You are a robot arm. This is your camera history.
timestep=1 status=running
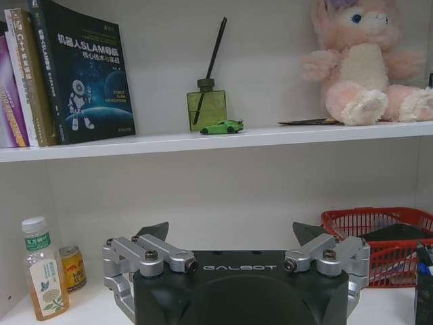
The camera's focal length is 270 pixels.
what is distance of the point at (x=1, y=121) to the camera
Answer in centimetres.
The range from the camera to the point at (x=1, y=121) is 51.1 cm.
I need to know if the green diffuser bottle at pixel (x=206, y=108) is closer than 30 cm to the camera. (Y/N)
N
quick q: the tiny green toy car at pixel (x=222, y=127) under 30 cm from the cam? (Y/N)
N
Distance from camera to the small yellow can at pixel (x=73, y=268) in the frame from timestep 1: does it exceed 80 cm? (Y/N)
N
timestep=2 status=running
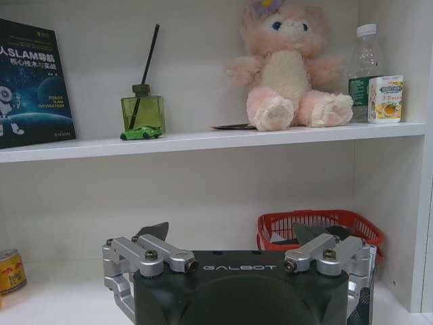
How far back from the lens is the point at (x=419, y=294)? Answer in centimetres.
The z-distance from the camera to the point at (x=419, y=294) is 47.8 cm.
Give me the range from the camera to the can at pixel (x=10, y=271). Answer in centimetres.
The can at pixel (x=10, y=271) has a depth from the camera of 61.7 cm.
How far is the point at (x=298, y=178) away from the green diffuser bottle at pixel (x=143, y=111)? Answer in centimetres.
Measured point to point, the point at (x=298, y=178) and the green diffuser bottle at pixel (x=143, y=111) are 41.9 cm apart.
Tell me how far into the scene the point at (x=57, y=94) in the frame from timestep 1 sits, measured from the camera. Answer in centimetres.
The point at (x=57, y=94) in the frame from timestep 1 appears at a camera distance of 47.9 cm.
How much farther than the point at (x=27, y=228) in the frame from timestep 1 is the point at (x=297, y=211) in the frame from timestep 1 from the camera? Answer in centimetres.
The camera's distance to the point at (x=297, y=211) in the frame from timestep 1 is greater than its distance to the point at (x=27, y=228) in the frame from timestep 1 by 18.7 cm.
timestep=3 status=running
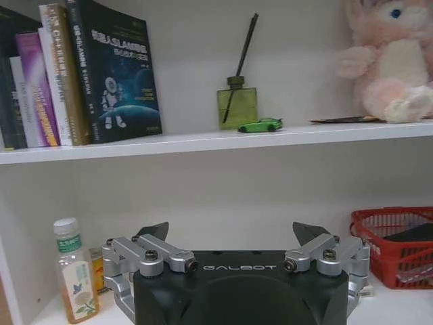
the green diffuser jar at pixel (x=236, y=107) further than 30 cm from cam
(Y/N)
Y
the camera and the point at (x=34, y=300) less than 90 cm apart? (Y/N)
Y
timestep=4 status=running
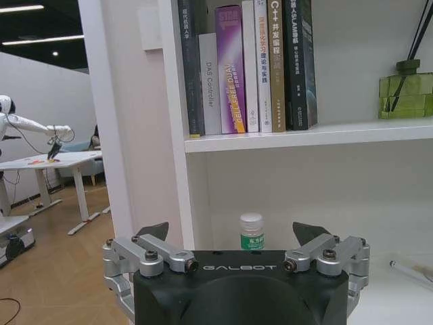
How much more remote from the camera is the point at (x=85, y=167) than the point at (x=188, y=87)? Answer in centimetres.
Taking the point at (x=188, y=87) as the reference, the point at (x=85, y=167) is farther away by 408.0 cm.
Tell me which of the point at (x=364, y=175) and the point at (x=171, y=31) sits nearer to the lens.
From the camera's viewpoint, the closer of the point at (x=364, y=175) and the point at (x=171, y=31) is the point at (x=171, y=31).
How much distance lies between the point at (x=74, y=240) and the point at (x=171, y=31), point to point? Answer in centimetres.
The vector from the point at (x=74, y=240) to the point at (x=171, y=31) has a length of 275.1 cm.
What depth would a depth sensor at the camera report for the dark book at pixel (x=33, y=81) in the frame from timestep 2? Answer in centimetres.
From where the picture was taken, the dark book at pixel (x=33, y=81) in the frame from timestep 2 is about 58.2 cm away.
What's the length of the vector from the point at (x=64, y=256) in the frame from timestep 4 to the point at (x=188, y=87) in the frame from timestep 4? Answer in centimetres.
In the real scene, the point at (x=64, y=256) in the frame from timestep 4 and the point at (x=188, y=87) in the frame from timestep 4 are separated by 243.3 cm, point to point.
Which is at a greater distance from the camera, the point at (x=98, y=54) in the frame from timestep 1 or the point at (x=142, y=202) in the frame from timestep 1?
Between the point at (x=98, y=54) in the frame from timestep 1 and the point at (x=142, y=202) in the frame from timestep 1, the greater distance from the camera belongs to the point at (x=142, y=202) in the frame from timestep 1.
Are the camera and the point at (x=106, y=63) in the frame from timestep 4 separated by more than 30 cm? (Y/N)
Y
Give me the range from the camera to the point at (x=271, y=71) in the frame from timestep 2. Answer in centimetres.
In camera coordinates, the point at (x=271, y=71) in the frame from timestep 2 has a depth of 53.0 cm.
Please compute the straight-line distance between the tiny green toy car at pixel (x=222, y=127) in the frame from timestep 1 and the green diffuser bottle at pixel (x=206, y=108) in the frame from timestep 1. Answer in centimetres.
The tiny green toy car at pixel (x=222, y=127) in the frame from timestep 1 and the green diffuser bottle at pixel (x=206, y=108) in the frame from timestep 1 are 16.0 cm apart.
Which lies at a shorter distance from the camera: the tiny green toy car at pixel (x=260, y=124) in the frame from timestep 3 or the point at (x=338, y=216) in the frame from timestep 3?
Comparing the tiny green toy car at pixel (x=260, y=124) in the frame from timestep 3 with the point at (x=338, y=216) in the frame from timestep 3, the nearer to the camera is the tiny green toy car at pixel (x=260, y=124) in the frame from timestep 3.
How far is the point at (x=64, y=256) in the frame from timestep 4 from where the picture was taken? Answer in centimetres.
The point at (x=64, y=256) in the frame from timestep 4 sits 229.2 cm from the camera.
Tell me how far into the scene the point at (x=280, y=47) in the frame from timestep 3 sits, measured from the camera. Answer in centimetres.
From the lens, the point at (x=280, y=47) in the frame from timestep 3 is about 61.1 cm away.
